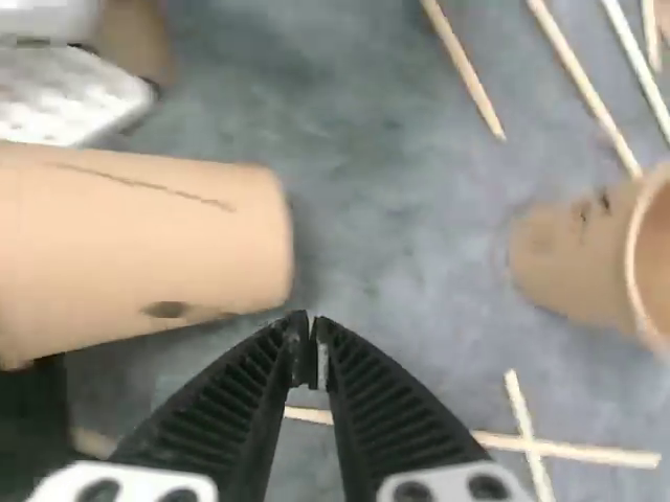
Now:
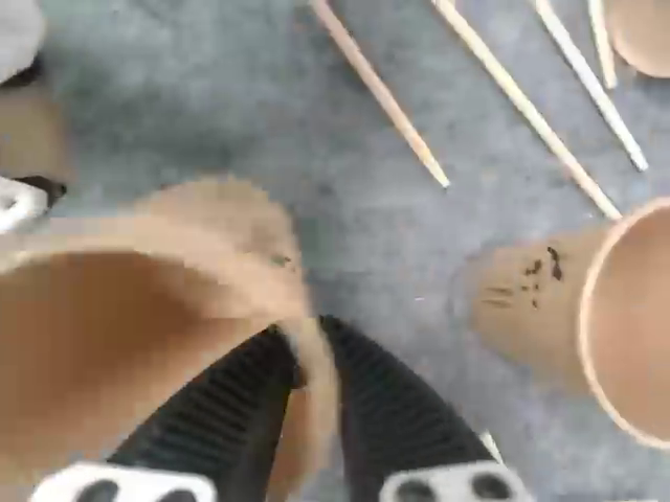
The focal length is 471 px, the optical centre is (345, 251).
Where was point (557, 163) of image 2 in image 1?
[601, 130]
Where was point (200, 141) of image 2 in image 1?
[286, 66]
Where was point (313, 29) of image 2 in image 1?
out of view
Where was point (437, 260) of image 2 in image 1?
[484, 205]
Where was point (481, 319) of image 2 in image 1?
[520, 261]
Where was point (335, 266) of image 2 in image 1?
[393, 197]
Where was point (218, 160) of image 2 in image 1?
[300, 85]
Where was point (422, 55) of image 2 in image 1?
[491, 14]
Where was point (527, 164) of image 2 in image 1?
[574, 127]
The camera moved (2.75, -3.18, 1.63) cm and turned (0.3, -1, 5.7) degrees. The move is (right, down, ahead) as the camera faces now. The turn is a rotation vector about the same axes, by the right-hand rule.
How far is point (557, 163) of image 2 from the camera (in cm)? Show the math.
Same point in image 1: (601, 130)
Lens distortion: small
With the camera's turn undone = (601, 130) rotated by (-0.3, 1, -5.7) degrees = (598, 106)
Disparity in y = 106 - 163 = -57 px
Pixels from centre = 106 - 251 = -145 px
Depth = (focal length * move down - pixels from centre * move ahead) / disparity = (471 * (-3.18) - (-145) * 1.63) / (-57) = (-1497.78 - (-236.35)) / (-57) = -1261.43 / (-57) = 22.1 cm
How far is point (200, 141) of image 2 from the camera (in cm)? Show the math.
Same point in image 1: (286, 66)
Lens distortion: small
With the camera's turn undone = (286, 66) rotated by (-0.3, 1, -5.7) degrees = (277, 76)
Disparity in x = 277 - 200 = 77 px
Pixels from centre = 277 - 345 = -68 px
Depth = (focal length * move right - pixels from centre * move ahead) / disparity = (471 * 2.75 - (-68) * 1.63) / 77 = (1295.25 - (-110.84)) / 77 = 1406.09 / 77 = 18.3 cm
